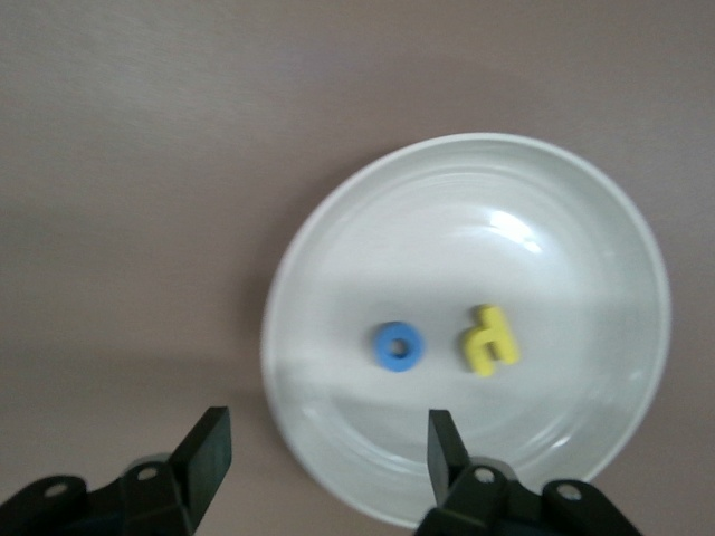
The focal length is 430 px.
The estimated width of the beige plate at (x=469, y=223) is 0.199 metres.
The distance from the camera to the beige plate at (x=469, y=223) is 0.216 metres.
